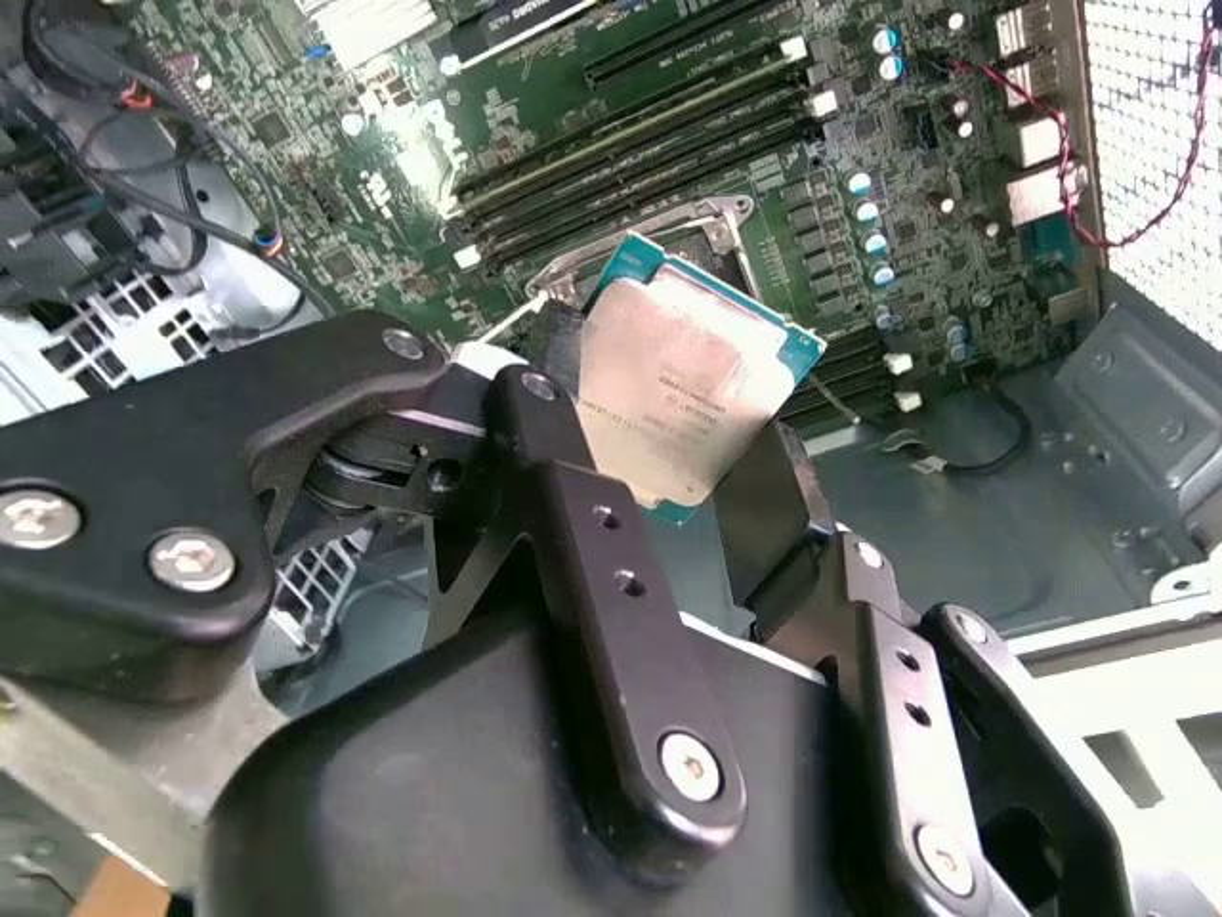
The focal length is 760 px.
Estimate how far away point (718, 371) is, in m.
0.141
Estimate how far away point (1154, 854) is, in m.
0.083
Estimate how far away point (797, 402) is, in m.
0.349
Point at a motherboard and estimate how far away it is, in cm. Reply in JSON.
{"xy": [464, 151], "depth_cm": 29.9}
